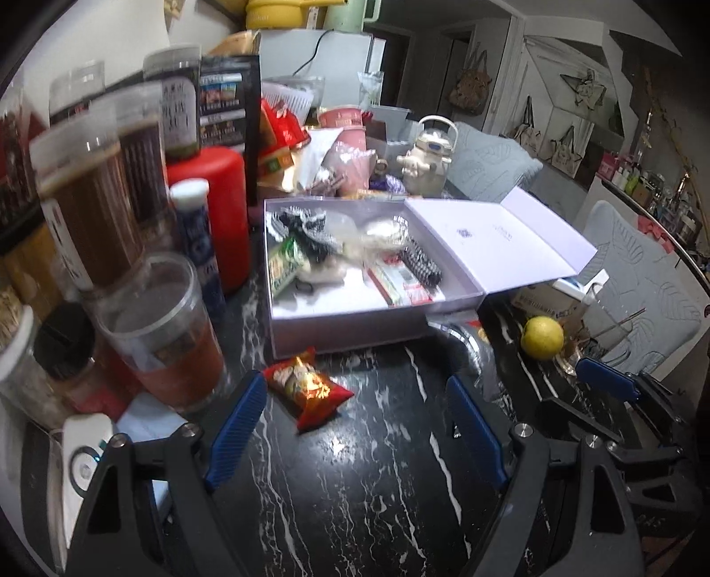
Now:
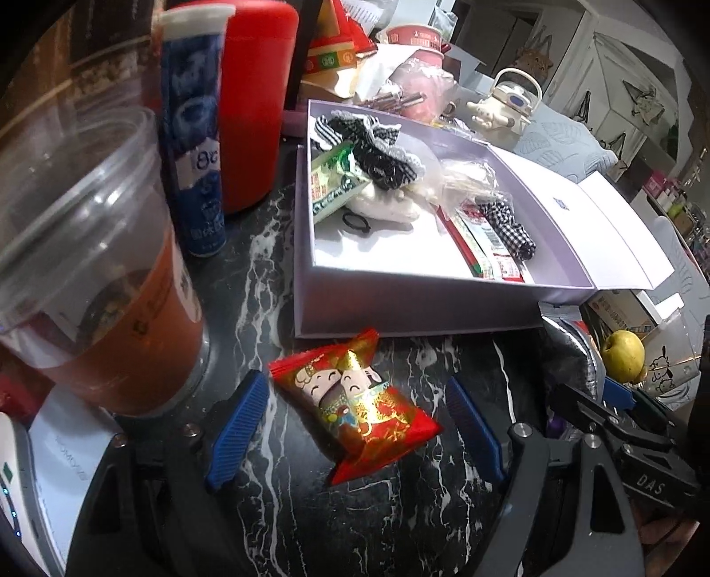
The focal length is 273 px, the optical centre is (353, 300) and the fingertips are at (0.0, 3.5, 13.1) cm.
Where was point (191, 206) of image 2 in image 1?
[206, 293]
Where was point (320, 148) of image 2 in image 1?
[275, 240]
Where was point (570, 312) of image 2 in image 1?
[464, 315]
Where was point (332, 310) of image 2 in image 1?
[292, 341]
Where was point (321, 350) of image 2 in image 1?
[286, 362]
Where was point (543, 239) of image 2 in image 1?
[446, 266]
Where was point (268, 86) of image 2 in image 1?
[234, 212]
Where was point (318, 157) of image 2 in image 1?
[274, 247]
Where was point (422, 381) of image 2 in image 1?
[350, 375]
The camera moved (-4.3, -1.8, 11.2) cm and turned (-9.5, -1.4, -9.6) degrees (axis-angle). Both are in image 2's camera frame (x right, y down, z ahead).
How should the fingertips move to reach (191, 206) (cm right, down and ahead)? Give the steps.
Same point in image 1: (206, 293)
Lens distortion: large, but it has little effect on this depth
With the camera's turn undone = (206, 293) rotated by (9.5, 1.4, 9.6) degrees = (218, 223)
Shift in x = 218 - 191 = 27 px
Pixels from centre = 218 - 353 = -135 px
Depth = (focal length * move right - pixels from centre * move ahead) / shift = (273 * (-4.3) - (-135) * 11.2) / 27 = (-1173.9 - (-1512)) / 27 = 338.1 / 27 = 12.5 cm
Right of the camera ~ -9.0 cm
Down from the camera ~ -5.3 cm
Offset = (right, down, depth) - fingertips = (-9.0, -5.3, 12.5) - (0.0, 3.5, 13.1) = (-9.0, -8.8, -0.6) cm
Between the fingers? no
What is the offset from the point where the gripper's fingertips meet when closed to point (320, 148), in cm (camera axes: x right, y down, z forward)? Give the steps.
Same point in image 1: (275, 240)
Lens distortion: too large to triangulate
Depth ~ 19.5 cm
Right of the camera ~ -2.7 cm
Down from the camera ~ -12.3 cm
Offset = (right, down, depth) - fingertips = (-2.7, -12.3, 19.5) - (0.0, 3.5, 13.1) = (-2.7, -15.8, 6.4) cm
Between the fingers? no
